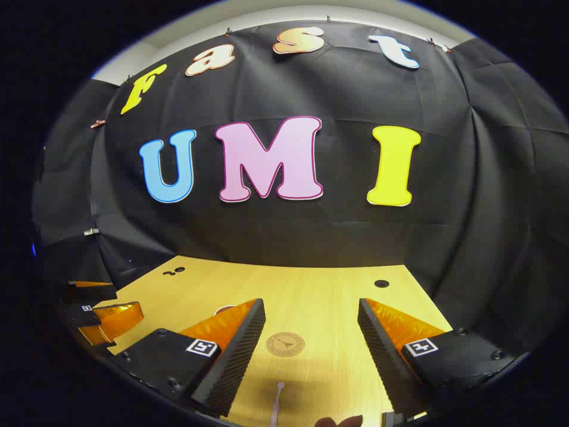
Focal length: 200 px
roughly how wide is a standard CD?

A standard CD is 12 cm across.

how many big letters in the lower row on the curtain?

Three

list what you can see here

Colourful letters, black curtain, wooden table, black and orange gripper fingers, square markers, round tan disc

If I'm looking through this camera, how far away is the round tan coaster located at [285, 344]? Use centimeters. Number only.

33.7

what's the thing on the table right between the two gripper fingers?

It's a round tan disc with a dark pattern on it, like a coaster.

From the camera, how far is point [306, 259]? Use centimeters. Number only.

73.3

